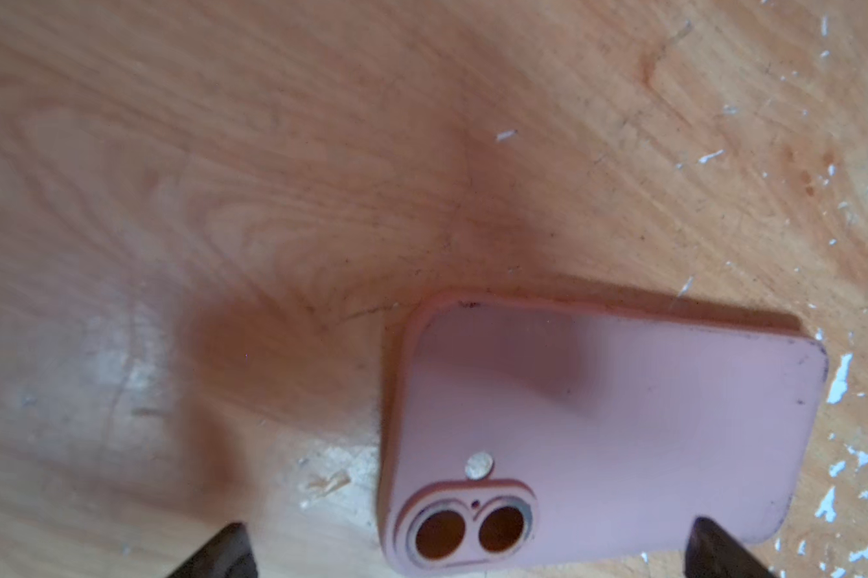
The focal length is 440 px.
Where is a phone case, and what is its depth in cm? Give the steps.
Location: (605, 419)
Opposite edges: (587, 281), (614, 557)
Size in the image = √((614 − 587)² + (557 − 281)²) = 277 px
True size ≈ 8.4 cm
Depth = focal length × true size ÷ size in the image = 440 × 8.4 ÷ 277 = 13.3 cm
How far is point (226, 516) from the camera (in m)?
0.109
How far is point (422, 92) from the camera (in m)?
0.103
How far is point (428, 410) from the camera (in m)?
0.109
